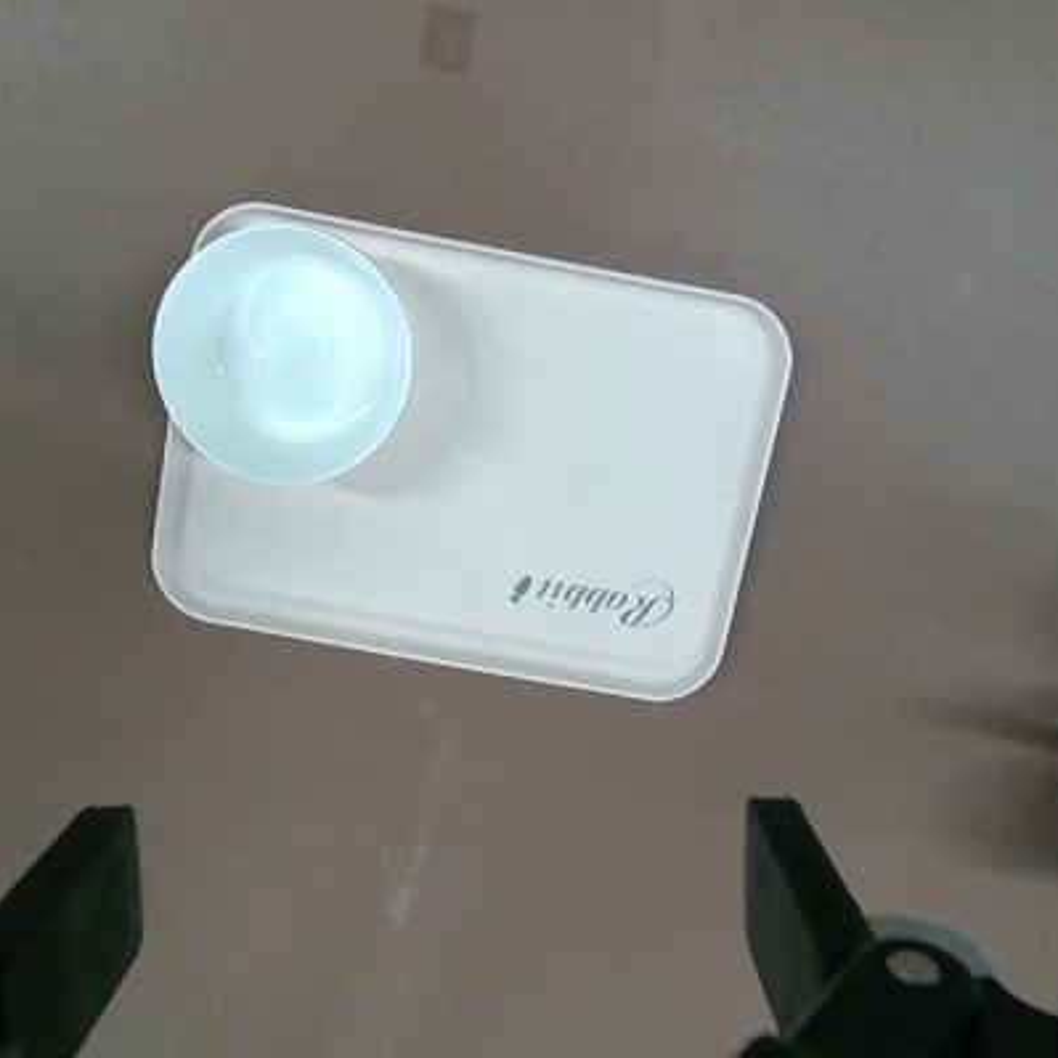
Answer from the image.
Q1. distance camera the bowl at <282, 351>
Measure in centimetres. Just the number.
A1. 51.1

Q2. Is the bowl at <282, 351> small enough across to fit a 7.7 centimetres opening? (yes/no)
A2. No

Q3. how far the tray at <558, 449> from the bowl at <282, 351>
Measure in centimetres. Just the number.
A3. 14.9

